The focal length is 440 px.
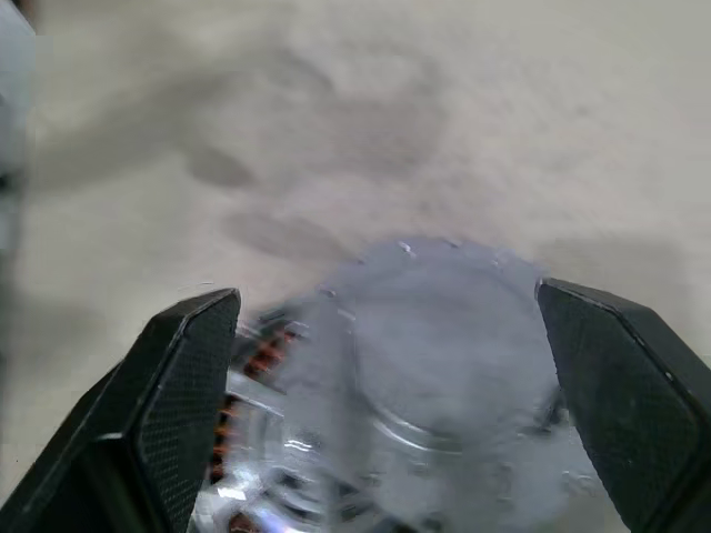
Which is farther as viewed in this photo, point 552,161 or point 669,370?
point 552,161

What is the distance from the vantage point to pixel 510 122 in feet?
0.688

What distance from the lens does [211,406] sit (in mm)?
84

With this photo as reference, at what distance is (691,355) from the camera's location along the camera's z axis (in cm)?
6.5

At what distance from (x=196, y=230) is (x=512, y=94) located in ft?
0.551

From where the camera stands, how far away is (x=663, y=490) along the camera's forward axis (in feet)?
0.200

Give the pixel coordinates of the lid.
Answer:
(444,345)

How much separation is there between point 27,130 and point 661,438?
1.112ft

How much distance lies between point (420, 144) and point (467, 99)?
3.9 cm

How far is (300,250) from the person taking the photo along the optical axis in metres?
0.187

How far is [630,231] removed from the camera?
166mm

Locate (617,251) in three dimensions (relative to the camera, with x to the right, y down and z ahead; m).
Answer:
(0.098, -0.006, 0.162)

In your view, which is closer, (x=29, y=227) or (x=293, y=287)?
(x=293, y=287)

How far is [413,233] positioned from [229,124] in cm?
12.8

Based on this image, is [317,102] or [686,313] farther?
[317,102]

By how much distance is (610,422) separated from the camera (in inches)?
2.90

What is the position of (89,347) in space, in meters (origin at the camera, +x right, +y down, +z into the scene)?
(-0.103, 0.031, 0.173)

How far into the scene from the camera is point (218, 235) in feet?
0.654
